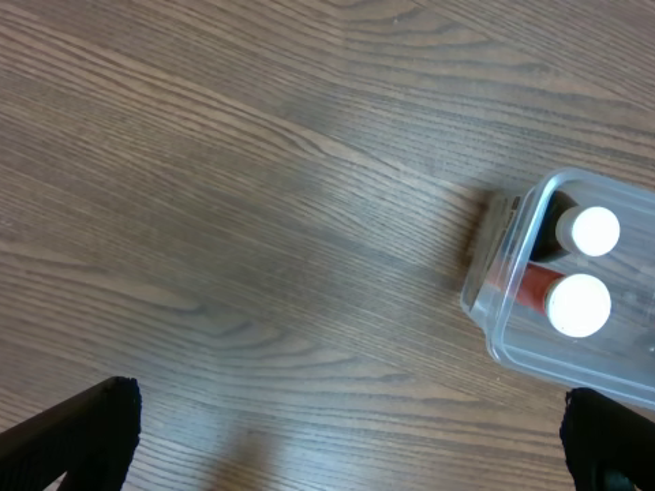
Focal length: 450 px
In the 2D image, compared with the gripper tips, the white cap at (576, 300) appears higher.
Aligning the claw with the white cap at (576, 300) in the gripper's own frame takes 0.12 m right and 0.06 m down.
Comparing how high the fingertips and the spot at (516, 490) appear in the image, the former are higher.
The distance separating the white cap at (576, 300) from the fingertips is 0.18 m.
